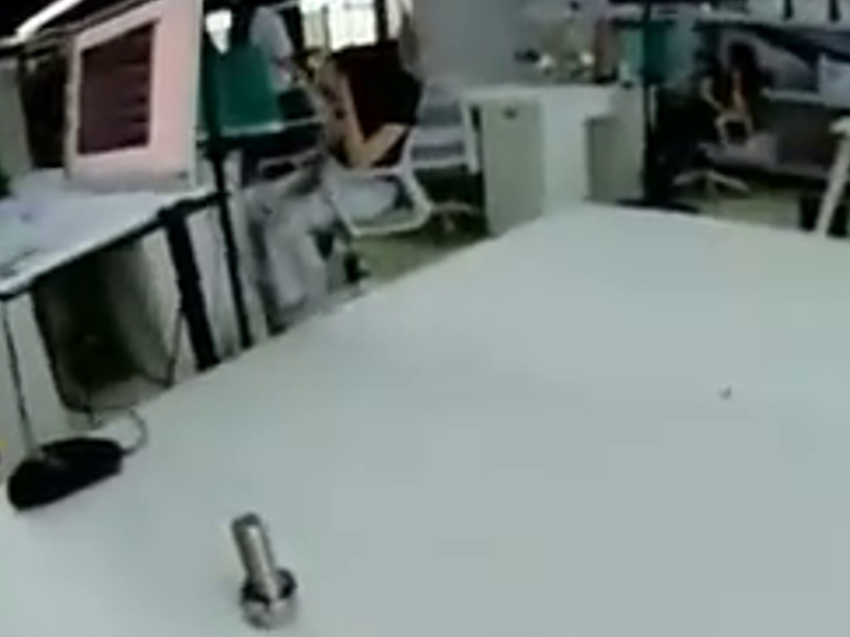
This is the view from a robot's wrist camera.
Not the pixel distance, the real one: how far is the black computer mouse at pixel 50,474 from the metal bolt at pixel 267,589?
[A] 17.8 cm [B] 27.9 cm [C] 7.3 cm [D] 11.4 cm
B
